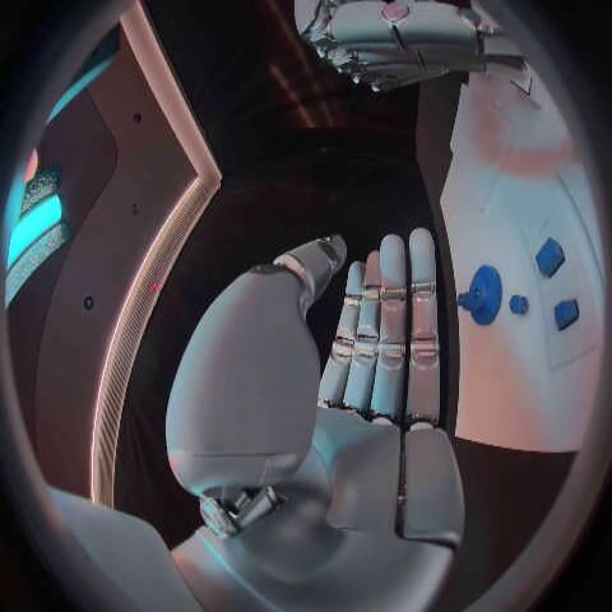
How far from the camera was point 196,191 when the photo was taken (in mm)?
1371

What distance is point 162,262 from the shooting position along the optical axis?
1.263m

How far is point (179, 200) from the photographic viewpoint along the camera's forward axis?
1.294m

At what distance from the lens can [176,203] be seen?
1284 mm

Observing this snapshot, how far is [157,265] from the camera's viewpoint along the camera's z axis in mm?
1227

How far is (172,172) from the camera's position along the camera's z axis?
3.716ft

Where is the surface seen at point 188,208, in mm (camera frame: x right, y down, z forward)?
(-1164, -764, 1350)

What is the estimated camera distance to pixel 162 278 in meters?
1.288

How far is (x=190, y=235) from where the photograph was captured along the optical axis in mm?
1411

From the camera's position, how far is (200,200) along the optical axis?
1426mm

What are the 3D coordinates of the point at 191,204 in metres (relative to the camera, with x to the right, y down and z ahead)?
(-1.135, -0.799, 1.366)
